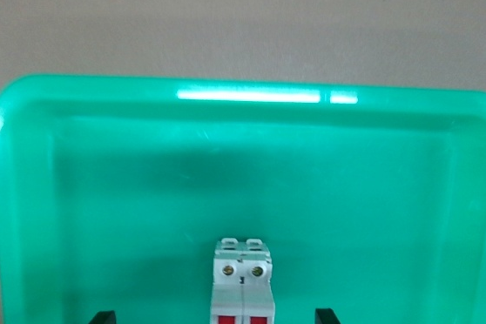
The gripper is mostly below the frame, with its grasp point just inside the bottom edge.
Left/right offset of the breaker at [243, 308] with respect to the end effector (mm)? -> right 14mm
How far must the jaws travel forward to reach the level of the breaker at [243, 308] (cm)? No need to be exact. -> approx. 2cm
